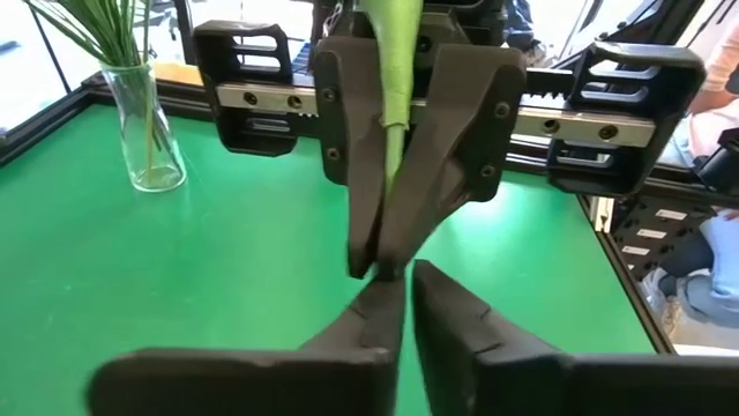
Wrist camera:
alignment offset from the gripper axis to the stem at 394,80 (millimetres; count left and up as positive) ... 4, 54
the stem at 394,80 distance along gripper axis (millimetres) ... 12
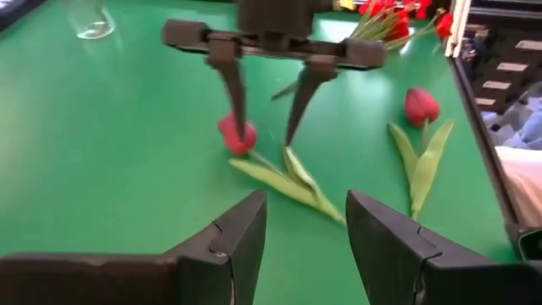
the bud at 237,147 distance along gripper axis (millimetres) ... 168
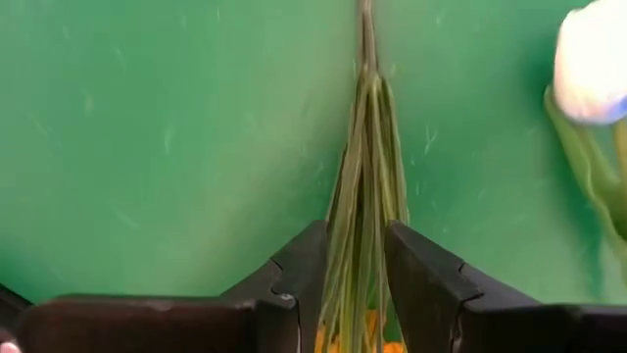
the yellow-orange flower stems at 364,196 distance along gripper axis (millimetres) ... 34
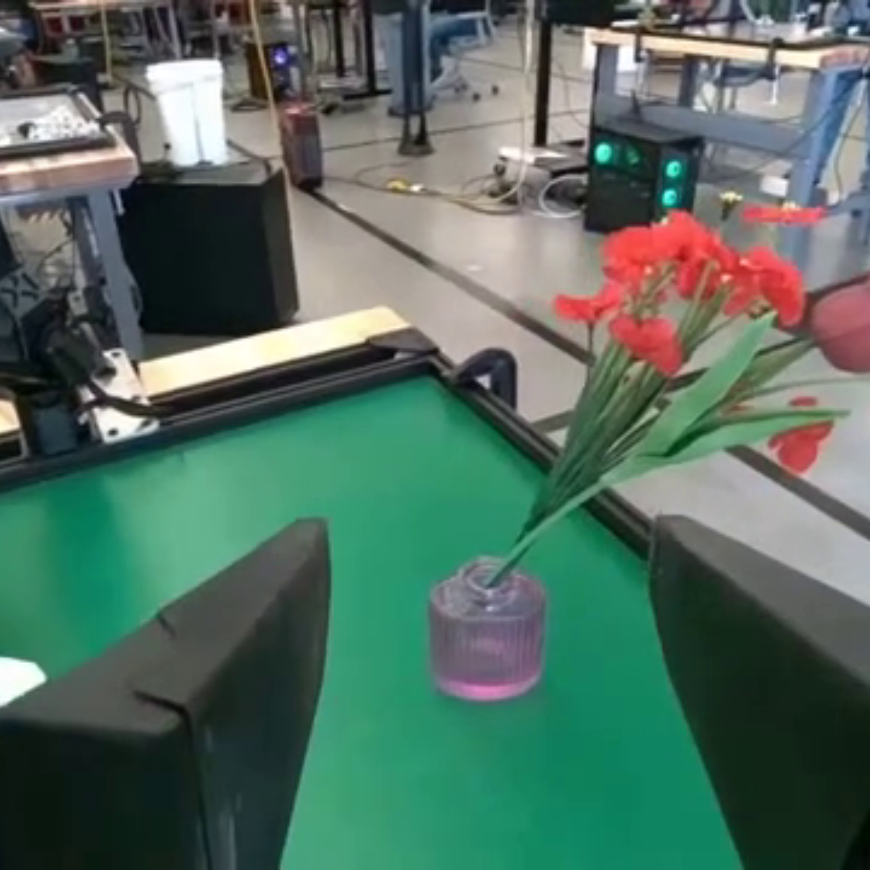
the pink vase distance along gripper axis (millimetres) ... 281
